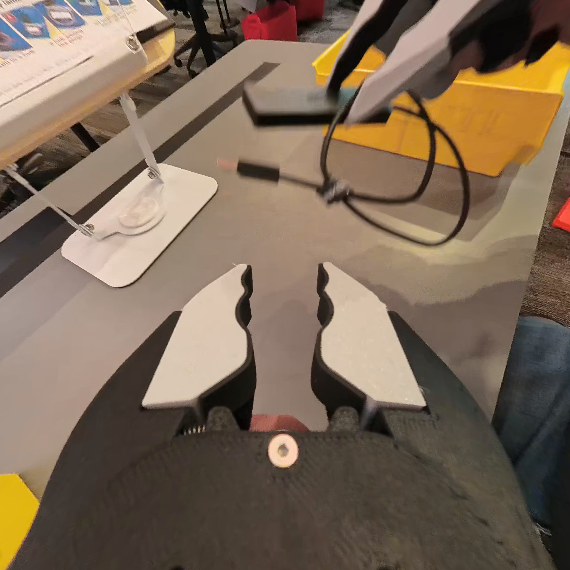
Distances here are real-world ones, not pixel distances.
point-to-point distance point (538, 108)–point (107, 440)	412mm
depth reading for point (164, 354)	74mm
point (168, 83) depth from viewpoint	2329mm
straight-line distance point (331, 134) to point (164, 354)	161mm
